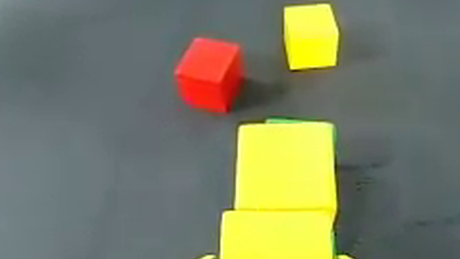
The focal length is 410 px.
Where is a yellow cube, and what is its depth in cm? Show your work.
Position in the image: (310, 29)
Edges: (312, 6), (312, 66)
Size in the image = 66 - 6 = 60 px
Real size ≈ 3.8 cm
Distance from the camera = focal length * real size / size in the image = 410 * 3.8 / 60 = 26.0 cm
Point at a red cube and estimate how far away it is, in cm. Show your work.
Position in the image: (211, 68)
Edges: (201, 106), (217, 41)
Size in the image = sqrt((217 - 201)^2 + (106 - 41)^2) = 67 px
Real size ≈ 4.0 cm
Distance from the camera = focal length * real size / size in the image = 410 * 4.0 / 67 = 24.5 cm
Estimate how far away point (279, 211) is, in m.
0.106
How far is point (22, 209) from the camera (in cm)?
20.4
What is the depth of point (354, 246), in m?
0.195
